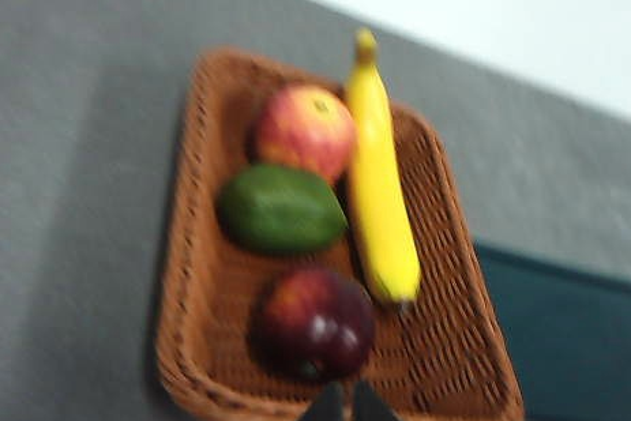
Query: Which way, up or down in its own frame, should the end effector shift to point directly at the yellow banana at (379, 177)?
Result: down
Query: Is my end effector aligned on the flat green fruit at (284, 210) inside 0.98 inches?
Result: Nope.
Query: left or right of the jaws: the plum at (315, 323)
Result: left
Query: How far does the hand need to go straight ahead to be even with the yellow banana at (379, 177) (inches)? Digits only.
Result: 12.4
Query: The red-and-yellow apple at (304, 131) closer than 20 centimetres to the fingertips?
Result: Nope.
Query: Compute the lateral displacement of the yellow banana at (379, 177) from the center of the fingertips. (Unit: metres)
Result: right: 0.021
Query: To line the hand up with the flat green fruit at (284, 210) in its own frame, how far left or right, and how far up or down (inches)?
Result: left: 1.5, then down: 1.4
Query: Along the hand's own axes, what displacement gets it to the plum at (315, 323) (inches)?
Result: left: 0.7, then down: 2.9, then forward: 7.0
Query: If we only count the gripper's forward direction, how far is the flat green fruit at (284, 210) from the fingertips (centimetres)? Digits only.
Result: 24.7
